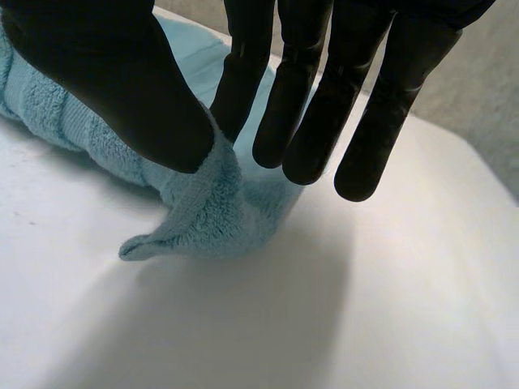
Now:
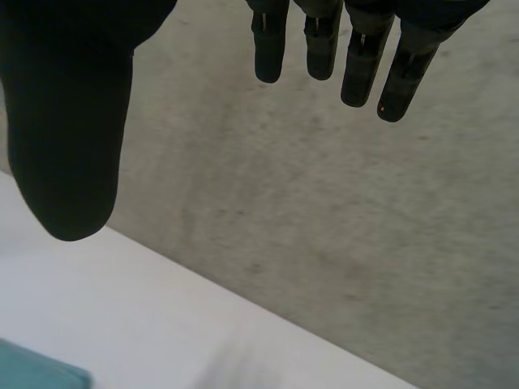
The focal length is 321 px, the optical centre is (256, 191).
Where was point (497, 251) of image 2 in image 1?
out of view
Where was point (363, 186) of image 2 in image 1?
out of view
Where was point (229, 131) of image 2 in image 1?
out of view
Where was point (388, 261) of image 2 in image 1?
out of view
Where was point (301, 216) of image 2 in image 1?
out of view
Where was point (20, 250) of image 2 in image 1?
out of view
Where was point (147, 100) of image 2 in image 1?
out of view
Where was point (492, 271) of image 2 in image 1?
out of view
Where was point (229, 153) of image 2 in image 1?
out of view
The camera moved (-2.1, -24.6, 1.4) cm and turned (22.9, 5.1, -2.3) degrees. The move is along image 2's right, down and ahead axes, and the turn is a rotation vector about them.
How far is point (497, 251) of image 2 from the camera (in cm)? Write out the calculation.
In image 1: out of view, so can't triangulate
Estimated depth ~ 57.8 cm
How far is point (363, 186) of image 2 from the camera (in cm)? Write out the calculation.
In image 1: out of view, so can't triangulate
Estimated depth ~ 62.0 cm
